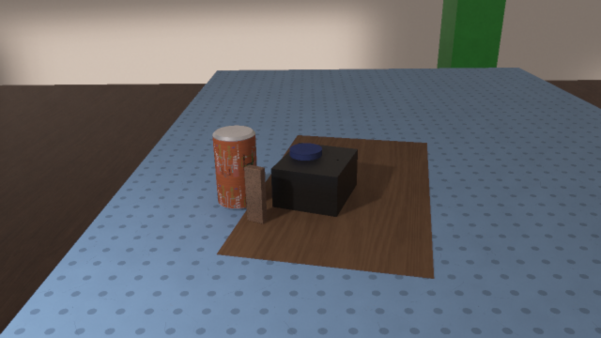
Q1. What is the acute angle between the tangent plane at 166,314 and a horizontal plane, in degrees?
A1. 0 deg.

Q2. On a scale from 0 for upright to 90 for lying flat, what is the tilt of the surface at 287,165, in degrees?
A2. 89 deg.

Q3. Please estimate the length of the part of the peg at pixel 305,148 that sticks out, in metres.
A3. 0.01 metres.

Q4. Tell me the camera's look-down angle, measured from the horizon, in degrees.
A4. 23 deg.

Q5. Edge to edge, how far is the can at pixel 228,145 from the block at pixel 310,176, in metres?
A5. 0.03 metres.

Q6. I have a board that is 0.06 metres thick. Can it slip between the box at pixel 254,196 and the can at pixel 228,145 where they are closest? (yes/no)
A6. No.

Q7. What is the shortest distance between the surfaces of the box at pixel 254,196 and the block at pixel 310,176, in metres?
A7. 0.04 metres.

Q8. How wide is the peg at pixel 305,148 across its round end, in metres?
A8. 0.05 metres.

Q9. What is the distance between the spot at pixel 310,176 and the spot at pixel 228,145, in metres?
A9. 0.13 metres.

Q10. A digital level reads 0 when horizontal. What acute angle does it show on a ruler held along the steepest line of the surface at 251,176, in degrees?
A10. 90 deg.

